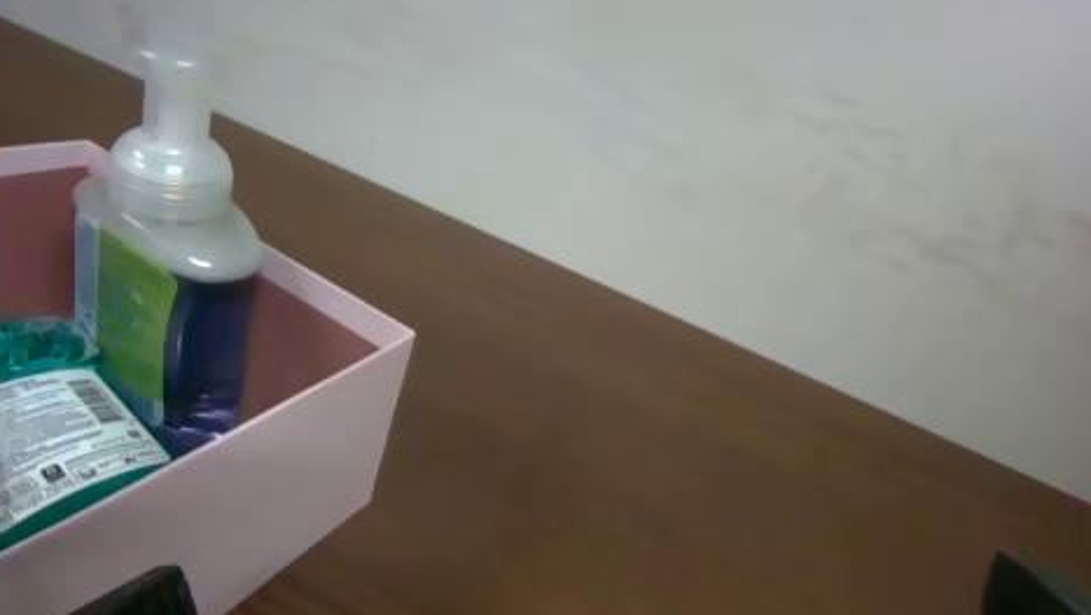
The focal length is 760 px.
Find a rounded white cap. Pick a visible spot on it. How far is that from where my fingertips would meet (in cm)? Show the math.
Where the fingertips would meet: at (561, 608), depth ≈ 9.5 cm
Rounded white cap: at (167, 167), depth ≈ 27.7 cm
Ahead = object depth − fingertip depth = 27.7 − 9.5 = 18.2 cm
Right of the fingertips ≈ -14.5 cm
Down from the fingertips ≈ -9.4 cm
Total distance = √(ahead² + right² + down²) = √(18.2² + (-14.5)² + (-9.4)²) = 25.1 cm
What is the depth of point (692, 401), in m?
0.525
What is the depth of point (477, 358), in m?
0.480
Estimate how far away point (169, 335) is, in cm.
29.2
